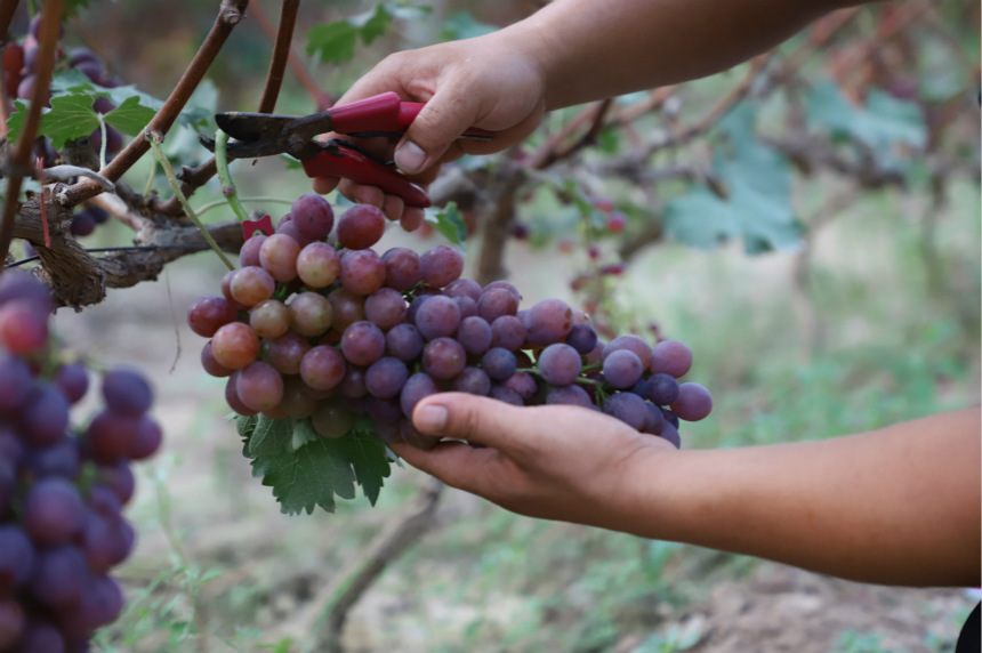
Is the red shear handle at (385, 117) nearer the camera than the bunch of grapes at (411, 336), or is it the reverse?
bunch of grapes
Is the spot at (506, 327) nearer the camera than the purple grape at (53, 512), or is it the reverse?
purple grape at (53, 512)
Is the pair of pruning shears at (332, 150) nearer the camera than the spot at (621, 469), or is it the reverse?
spot at (621, 469)
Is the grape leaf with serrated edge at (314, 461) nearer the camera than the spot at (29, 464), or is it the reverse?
spot at (29, 464)
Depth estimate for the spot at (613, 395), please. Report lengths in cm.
51.1
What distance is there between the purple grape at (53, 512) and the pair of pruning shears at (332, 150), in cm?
27.5
